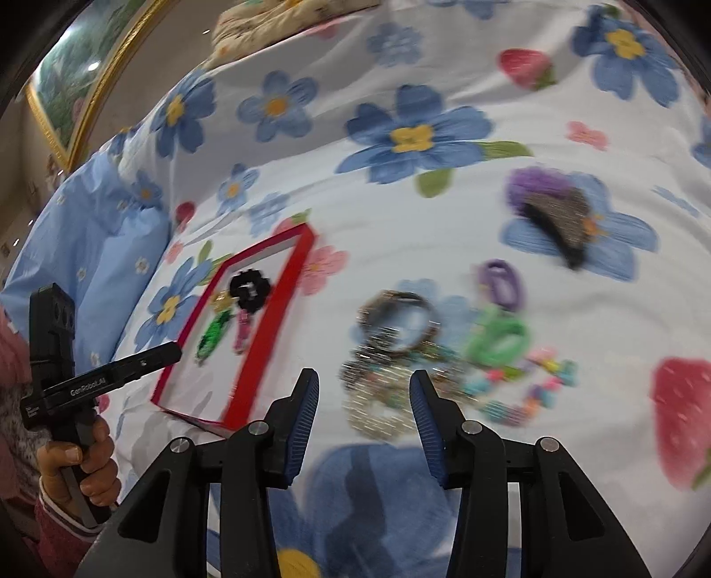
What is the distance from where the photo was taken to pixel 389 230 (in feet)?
1.020

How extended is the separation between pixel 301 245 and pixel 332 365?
0.182m

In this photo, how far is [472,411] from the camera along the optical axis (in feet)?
0.518

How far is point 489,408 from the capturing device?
0.504 ft

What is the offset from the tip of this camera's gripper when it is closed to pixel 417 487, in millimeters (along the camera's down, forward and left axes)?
(69, 2, -31)

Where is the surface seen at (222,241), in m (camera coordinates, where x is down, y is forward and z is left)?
(-0.144, 0.548, 0.312)

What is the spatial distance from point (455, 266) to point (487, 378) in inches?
4.45

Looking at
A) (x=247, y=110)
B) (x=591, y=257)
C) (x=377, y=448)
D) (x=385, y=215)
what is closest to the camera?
(x=377, y=448)

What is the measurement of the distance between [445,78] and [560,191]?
355mm

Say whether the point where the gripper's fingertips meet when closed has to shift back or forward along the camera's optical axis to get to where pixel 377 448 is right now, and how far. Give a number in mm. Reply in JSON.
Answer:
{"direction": "forward", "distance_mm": 24}

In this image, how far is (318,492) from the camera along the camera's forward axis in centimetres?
14.6

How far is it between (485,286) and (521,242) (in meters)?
0.073

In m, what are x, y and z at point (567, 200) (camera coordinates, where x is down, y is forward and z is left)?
(-0.098, 0.189, -0.193)

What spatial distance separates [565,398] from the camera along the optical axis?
13.2cm

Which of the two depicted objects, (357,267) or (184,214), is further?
(184,214)

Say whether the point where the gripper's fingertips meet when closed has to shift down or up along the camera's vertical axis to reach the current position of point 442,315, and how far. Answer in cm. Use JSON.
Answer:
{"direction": "up", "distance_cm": 2.9}

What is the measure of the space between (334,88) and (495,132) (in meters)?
0.318

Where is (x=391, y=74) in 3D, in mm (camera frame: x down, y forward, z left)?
(-442, 385, -58)

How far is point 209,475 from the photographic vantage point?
0.063 meters

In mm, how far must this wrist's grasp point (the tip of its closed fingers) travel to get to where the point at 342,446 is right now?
68

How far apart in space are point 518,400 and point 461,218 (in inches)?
7.95

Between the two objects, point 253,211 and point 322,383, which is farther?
point 253,211

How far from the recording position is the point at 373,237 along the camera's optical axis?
1.041ft

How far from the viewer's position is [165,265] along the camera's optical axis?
634mm

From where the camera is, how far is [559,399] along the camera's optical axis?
0.440 feet

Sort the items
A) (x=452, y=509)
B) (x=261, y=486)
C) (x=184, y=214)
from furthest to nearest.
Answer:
(x=184, y=214)
(x=452, y=509)
(x=261, y=486)
